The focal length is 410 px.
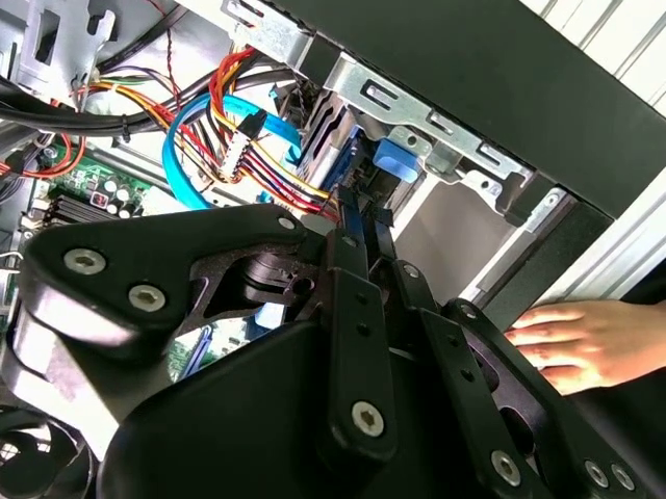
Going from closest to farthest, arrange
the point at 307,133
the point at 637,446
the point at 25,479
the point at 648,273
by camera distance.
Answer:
the point at 307,133
the point at 25,479
the point at 648,273
the point at 637,446

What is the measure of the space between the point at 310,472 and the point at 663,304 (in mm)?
479

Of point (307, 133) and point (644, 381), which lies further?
point (644, 381)

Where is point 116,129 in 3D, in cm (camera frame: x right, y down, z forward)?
(-12.2, -6.7, 23.2)

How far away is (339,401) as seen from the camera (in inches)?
2.55

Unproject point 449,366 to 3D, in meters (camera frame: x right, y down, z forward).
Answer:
(0.025, 0.025, 0.086)

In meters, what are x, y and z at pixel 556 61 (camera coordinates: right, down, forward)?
(0.070, -0.058, 0.126)

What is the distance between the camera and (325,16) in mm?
116

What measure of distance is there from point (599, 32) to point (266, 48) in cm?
27.6

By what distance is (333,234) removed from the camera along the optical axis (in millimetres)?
123

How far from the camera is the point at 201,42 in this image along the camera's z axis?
0.264 meters

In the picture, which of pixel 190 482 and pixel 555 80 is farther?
pixel 555 80

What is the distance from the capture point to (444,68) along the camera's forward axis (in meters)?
0.125

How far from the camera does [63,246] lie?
0.229 ft

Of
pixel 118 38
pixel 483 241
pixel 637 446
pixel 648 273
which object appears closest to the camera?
pixel 483 241

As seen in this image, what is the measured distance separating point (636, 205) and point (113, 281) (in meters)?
0.418

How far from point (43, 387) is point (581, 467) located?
4.02 inches

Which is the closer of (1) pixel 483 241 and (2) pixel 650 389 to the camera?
(1) pixel 483 241

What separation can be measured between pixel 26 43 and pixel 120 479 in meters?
0.244

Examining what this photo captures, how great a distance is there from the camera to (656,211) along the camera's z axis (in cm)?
35.8

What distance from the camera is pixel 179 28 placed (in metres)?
0.258

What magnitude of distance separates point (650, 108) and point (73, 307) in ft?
0.568

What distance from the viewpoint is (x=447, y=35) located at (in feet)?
0.396
